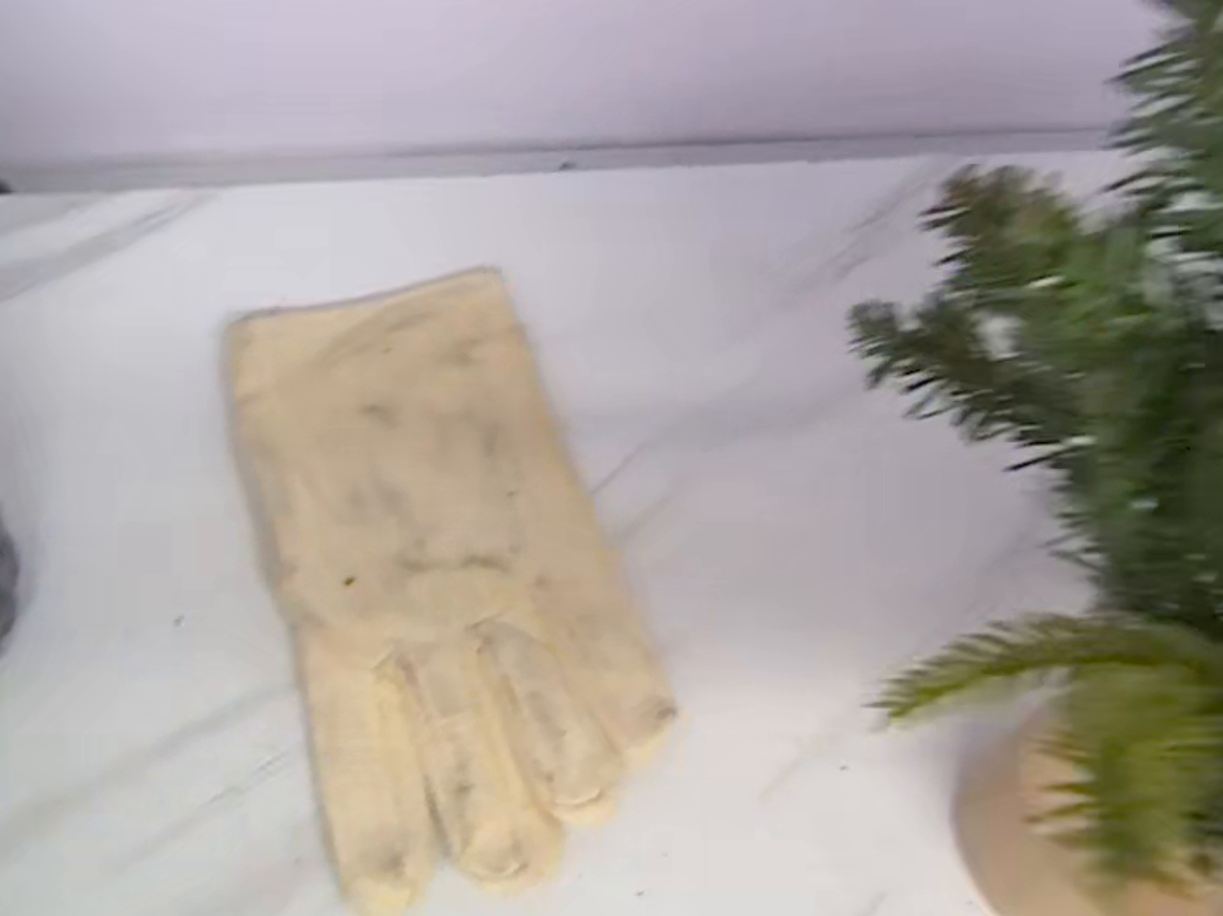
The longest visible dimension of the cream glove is 0.246 metres.
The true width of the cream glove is 0.129 metres.
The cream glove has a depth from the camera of 0.417 metres.
